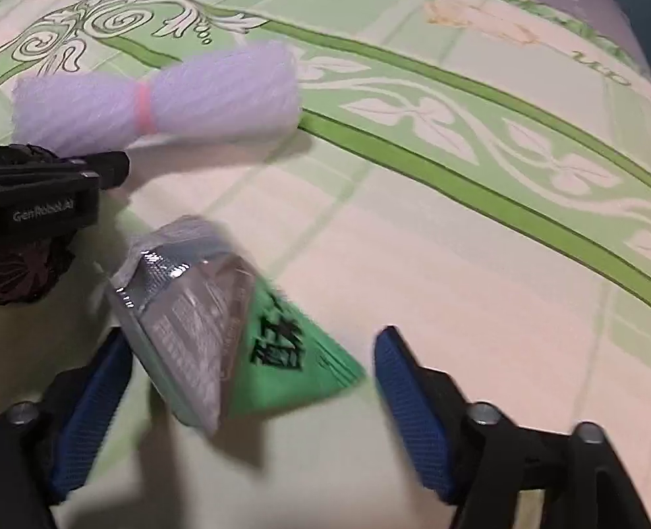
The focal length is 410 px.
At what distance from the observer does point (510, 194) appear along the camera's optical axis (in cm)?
17.8

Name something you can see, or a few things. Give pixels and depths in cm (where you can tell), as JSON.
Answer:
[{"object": "foam net", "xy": [157, 104]}, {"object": "silver-and-green foil wrapper", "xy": [217, 331], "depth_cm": 9.9}, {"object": "bed", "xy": [487, 259], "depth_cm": 16.0}]

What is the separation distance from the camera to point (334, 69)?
0.770ft

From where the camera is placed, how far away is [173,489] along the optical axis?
0.360 feet

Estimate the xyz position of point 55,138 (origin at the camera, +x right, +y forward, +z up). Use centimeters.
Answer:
(-11.7, 14.3, 5.4)

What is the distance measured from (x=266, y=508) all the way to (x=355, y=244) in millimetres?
106

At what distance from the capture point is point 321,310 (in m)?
0.149

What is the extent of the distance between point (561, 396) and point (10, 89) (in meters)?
0.393

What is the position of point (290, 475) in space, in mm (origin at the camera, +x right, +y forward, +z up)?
(-8, 116, -67)

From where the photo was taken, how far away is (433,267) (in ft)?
0.521

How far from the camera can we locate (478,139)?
198mm

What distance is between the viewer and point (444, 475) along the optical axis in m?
0.074

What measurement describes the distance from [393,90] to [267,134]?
8.6cm

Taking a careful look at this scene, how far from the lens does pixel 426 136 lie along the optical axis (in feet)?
0.655

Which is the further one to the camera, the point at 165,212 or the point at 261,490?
the point at 165,212

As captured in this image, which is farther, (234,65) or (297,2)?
(297,2)

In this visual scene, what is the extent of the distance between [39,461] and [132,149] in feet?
0.565

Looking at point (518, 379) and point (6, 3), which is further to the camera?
point (6, 3)
